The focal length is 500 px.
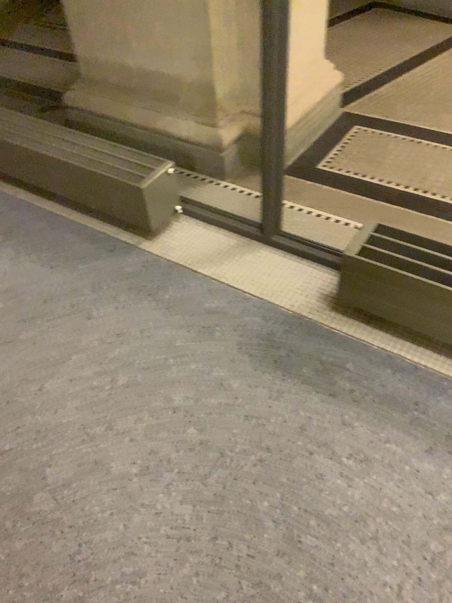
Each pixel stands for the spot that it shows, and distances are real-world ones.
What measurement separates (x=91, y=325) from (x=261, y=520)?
2.92ft

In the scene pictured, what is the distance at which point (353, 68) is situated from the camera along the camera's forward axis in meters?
3.16

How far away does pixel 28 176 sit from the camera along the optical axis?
88.4 inches

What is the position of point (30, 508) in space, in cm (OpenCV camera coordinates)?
(-52, 57, 132)

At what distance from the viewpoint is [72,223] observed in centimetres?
219

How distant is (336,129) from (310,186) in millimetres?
554

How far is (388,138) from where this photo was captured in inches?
102

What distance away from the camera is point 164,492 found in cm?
133

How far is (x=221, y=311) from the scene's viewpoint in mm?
1780

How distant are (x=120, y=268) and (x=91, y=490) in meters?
0.89

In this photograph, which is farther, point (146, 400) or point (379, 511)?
point (146, 400)

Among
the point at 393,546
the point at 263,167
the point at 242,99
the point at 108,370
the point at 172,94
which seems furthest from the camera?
the point at 172,94

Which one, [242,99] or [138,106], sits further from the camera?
[138,106]

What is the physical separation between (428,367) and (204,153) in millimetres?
1423

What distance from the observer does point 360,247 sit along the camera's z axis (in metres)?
1.58

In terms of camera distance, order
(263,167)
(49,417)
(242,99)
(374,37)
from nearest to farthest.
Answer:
(49,417) < (263,167) < (242,99) < (374,37)

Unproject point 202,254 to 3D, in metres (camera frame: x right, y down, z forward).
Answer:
(-0.09, -0.16, 2.00)

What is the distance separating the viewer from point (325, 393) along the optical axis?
1515 mm

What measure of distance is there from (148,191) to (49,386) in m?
0.80

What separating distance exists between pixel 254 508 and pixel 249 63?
1744 millimetres

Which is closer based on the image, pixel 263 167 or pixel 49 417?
pixel 49 417

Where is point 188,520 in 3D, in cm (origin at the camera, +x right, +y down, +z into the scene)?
(-9, 58, 128)

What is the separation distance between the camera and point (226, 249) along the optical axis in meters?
2.01
